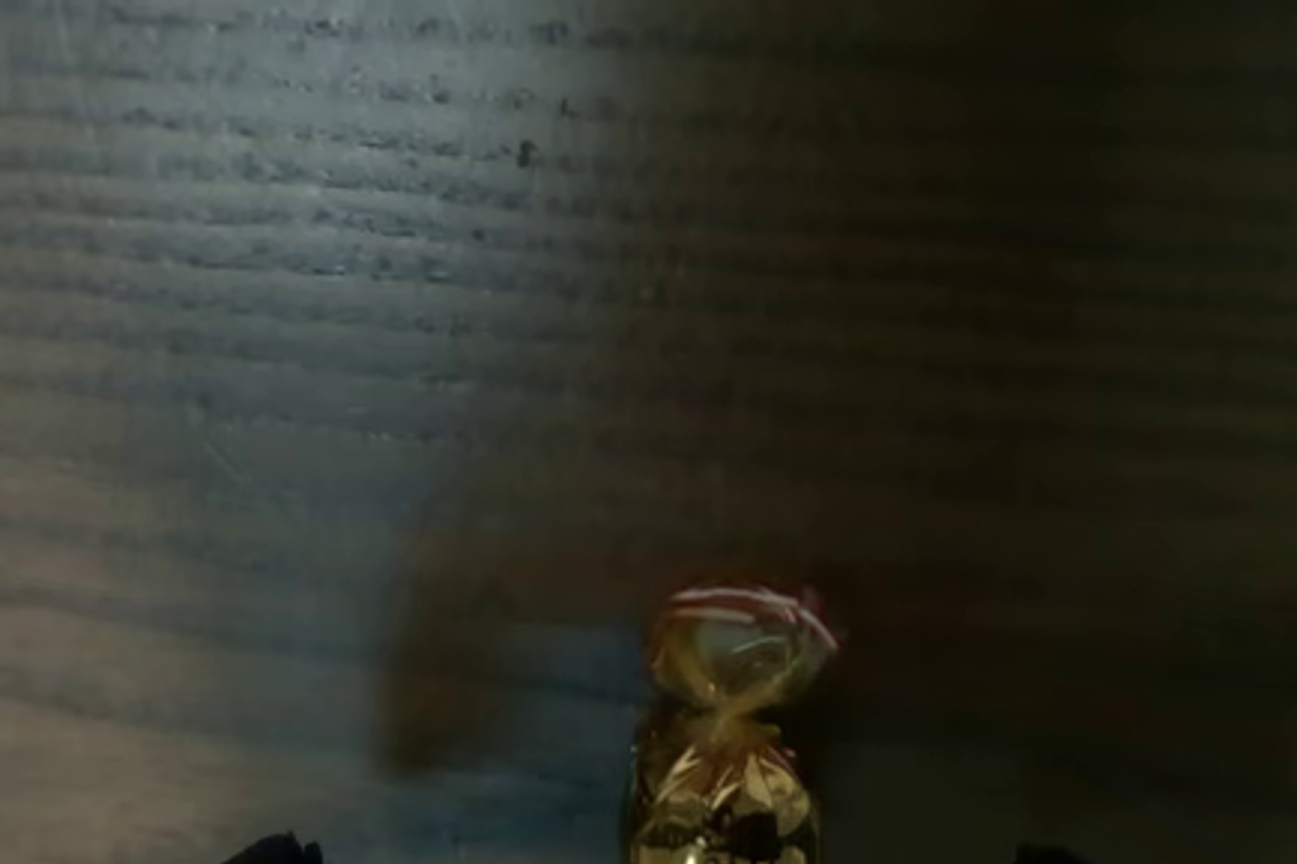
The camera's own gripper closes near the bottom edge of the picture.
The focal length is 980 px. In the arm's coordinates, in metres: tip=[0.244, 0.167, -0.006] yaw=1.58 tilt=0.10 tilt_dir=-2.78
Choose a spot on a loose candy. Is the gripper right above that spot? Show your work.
Loose candy: at (718, 823)
Going straight down, the gripper lands at: (679, 848)
Gap right in the picture ≈ 0.004 m
Gap up in the picture ≈ 0.004 m
Picture right, in the arm's axes = (cos(yaw), sin(yaw)) = (cos(1.58), sin(1.58)) = (-0.009, 1.000)
Picture up, in the arm's axes = (-sin(yaw), cos(yaw)) = (-1.000, -0.009)
Move = gap right × picture right + gap up × picture up = 0.004 × (-0.009, 1.000) + 0.004 × (-1.000, -0.009) = (-0.004, 0.004) m
Target = tip + move = (0.244, 0.167) + (-0.004, 0.004) = (0.240, 0.171) m
Length of the move = √((-0.004)² + 0.004²) = 0.006 m
Lined up (within 0.02 m)? 0.006 < 0.02, so yes
